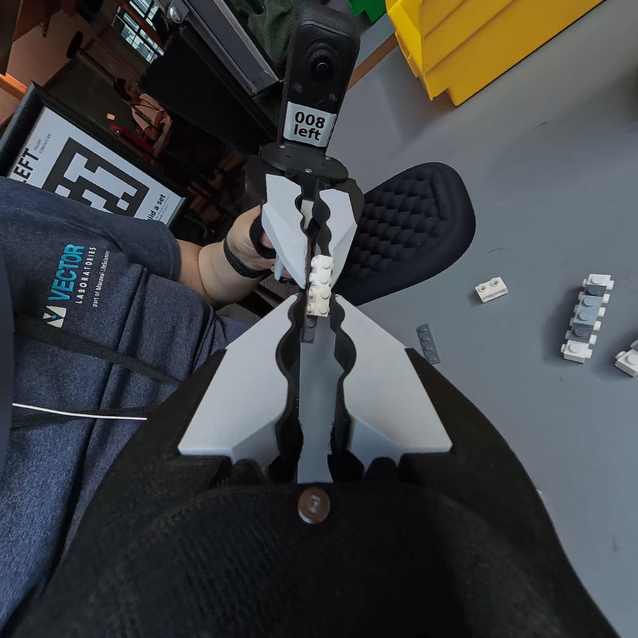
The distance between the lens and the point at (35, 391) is 212mm.
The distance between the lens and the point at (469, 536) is 46mm.
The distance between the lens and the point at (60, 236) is 270mm.
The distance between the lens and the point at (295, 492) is 52mm.
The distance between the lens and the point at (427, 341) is 204mm.
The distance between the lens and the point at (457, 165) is 250mm.
